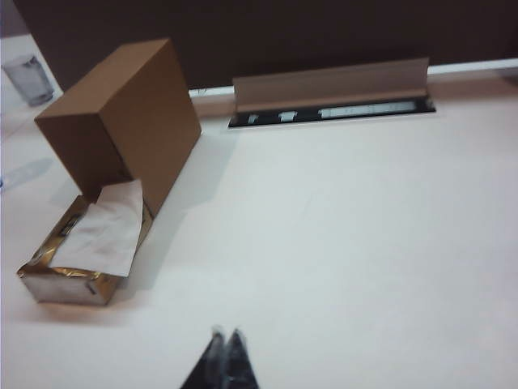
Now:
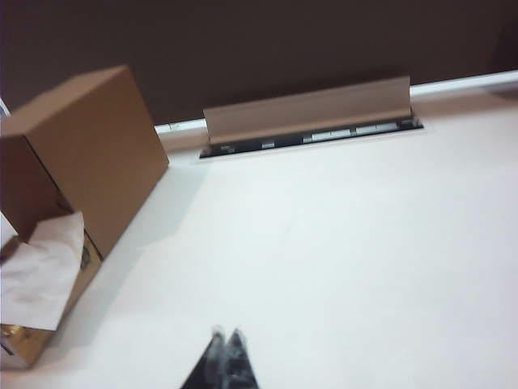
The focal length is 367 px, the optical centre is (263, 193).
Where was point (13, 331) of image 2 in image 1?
[96, 276]
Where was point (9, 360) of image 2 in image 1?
[92, 298]
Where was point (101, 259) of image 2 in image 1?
[152, 218]
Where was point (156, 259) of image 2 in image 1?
[198, 221]
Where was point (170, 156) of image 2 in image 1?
[202, 124]
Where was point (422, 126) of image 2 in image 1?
[435, 110]
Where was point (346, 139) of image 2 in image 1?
[363, 118]
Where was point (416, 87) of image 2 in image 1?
[435, 67]
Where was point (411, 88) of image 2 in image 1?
[430, 68]
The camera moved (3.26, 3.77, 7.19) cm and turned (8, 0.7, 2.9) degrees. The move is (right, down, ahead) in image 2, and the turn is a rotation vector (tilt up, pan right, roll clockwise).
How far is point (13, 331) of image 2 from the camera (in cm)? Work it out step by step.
Same point in image 1: (96, 276)
Lens distortion: small
Corrected for the turn = (96, 276) rotated by (-8, -0.7, -2.9) degrees = (89, 342)
Parallax in x = 89 - 13 = 76 px
Pixels from centre = 89 - 263 = -174 px
Depth = (focal length · move right - pixels from centre · move ahead) / parallax = (367 · 3.26 - (-174) · 7.19) / 76 = (1196.42 - (-1251.06)) / 76 = 2447.48 / 76 = 32.2 cm
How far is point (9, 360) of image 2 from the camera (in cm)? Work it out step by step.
Same point in image 1: (92, 298)
Lens distortion: small
Corrected for the turn = (92, 298) rotated by (-8, -0.7, -2.9) degrees = (84, 366)
Parallax in x = 84 - 9 = 75 px
Pixels from centre = 84 - 263 = -179 px
Depth = (focal length · move right - pixels from centre · move ahead) / parallax = (367 · 3.26 - (-179) · 7.19) / 75 = (1196.42 - (-1287.01)) / 75 = 2483.43 / 75 = 33.1 cm
